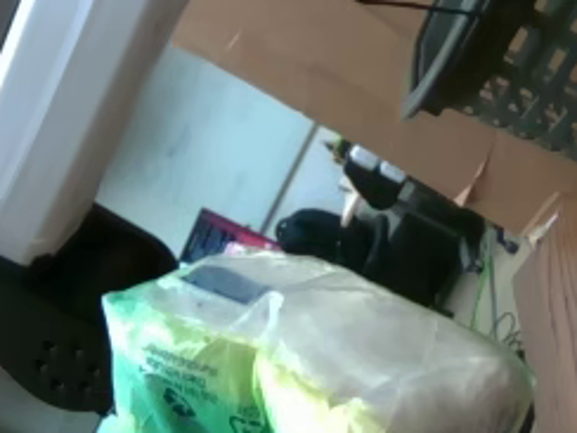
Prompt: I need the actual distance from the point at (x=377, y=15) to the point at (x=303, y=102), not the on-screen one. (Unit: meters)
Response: 0.134 m

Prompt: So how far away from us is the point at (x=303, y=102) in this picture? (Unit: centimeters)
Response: 91.1 cm

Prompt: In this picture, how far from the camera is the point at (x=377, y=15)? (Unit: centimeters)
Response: 84.1 cm

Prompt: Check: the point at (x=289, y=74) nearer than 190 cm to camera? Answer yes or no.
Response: yes

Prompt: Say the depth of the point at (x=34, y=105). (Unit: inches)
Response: 14.4 in

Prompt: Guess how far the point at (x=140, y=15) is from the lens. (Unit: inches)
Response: 13.2 in

